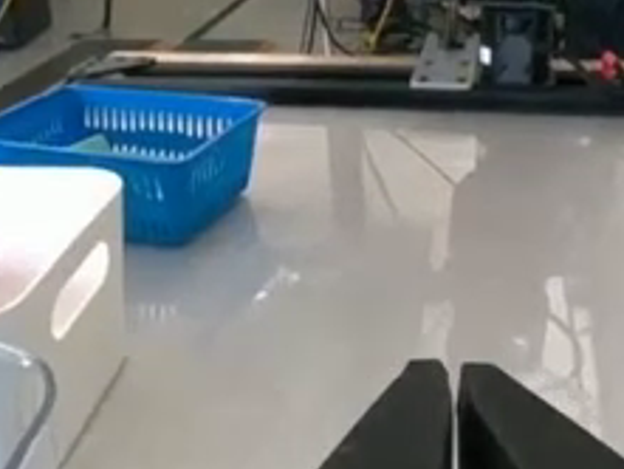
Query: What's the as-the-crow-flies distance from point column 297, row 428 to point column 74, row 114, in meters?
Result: approx 0.344 m
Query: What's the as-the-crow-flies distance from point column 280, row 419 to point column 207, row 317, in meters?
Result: approx 0.098 m
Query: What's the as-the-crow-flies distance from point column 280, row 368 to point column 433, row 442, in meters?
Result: approx 0.376 m
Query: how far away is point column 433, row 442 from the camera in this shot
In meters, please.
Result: I'd estimate 0.081 m.
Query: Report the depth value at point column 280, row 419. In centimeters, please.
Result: About 42.0 cm from the camera.
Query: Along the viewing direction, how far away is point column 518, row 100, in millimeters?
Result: Its depth is about 742 mm.
